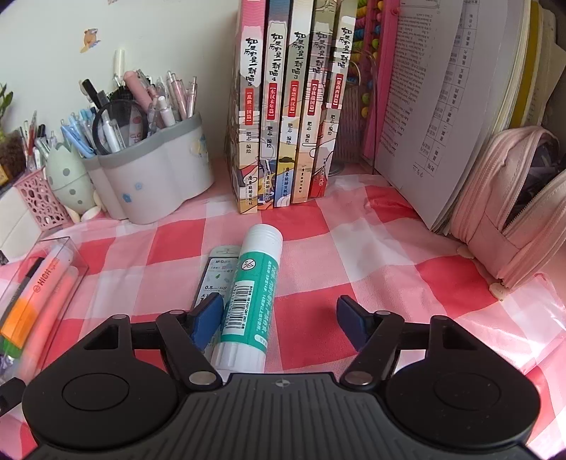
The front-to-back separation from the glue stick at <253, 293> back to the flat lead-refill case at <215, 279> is 1.5 in.
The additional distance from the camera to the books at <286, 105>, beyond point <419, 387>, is 5.8 in.
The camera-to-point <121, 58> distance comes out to 9.3 in.
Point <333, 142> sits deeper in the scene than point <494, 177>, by 3.7 in.
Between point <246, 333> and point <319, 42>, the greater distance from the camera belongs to point <319, 42>.
